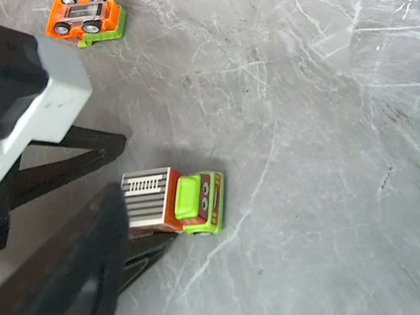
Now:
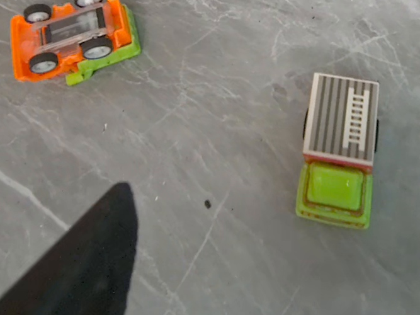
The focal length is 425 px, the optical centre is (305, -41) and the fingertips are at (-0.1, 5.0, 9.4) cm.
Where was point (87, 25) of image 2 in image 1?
[91, 12]
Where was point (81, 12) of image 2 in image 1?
[91, 3]
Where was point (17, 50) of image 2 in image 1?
[52, 17]
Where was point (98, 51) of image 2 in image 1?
[91, 28]
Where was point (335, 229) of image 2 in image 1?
[180, 176]
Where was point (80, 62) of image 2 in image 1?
[83, 33]
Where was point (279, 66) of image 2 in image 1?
[194, 65]
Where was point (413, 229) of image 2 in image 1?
[229, 187]
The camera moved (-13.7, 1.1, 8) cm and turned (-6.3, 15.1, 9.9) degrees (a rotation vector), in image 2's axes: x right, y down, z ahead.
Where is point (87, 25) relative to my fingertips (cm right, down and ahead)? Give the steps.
Same point in image 1: (91, 12)
Lens distortion: small
With the camera's turn undone = (91, 12) rotated by (6.3, -15.1, -9.9) degrees = (-59, 24)
Parallax in x = -59 - 87 = -146 px
Pixels from centre = -59 - 305 = -364 px
Depth = (focal length · move right - pixels from centre · move ahead) / parallax = (425 · (-13.7) - (-364) · 8) / (-146) = (-5822.5 - (-2912)) / (-146) = -2910.5 / (-146) = 19.9 cm
Right of the camera ≈ -10.2 cm
Down from the camera ≈ 2.9 cm
From the fingertips = (right, down, depth) - fingertips = (-10.2, 2.9, 19.9) - (-0.1, 5.0, 9.4) = (-10.1, -2.1, 10.5) cm
Would closing now pinch that exact spot? no
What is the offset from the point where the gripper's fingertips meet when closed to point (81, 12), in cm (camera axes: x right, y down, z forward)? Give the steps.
Same point in image 1: (91, 3)
Lens distortion: small
With the camera's turn undone = (91, 3) rotated by (6.3, -15.1, -9.9) degrees = (-61, 13)
Parallax in x = -61 - 81 = -142 px
Pixels from centre = -61 - 305 = -366 px
Depth = (focal length · move right - pixels from centre · move ahead) / parallax = (425 · (-13.7) - (-366) · 8) / (-142) = (-5822.5 - (-2928)) / (-142) = -2894.5 / (-142) = 20.4 cm
Right of the camera ≈ -10.7 cm
Down from the camera ≈ 2.4 cm
From the fingertips = (right, down, depth) - fingertips = (-10.7, 2.4, 20.4) - (-0.1, 5.0, 9.4) = (-10.6, -2.6, 11.0) cm
Would closing now pinch that exact spot? no
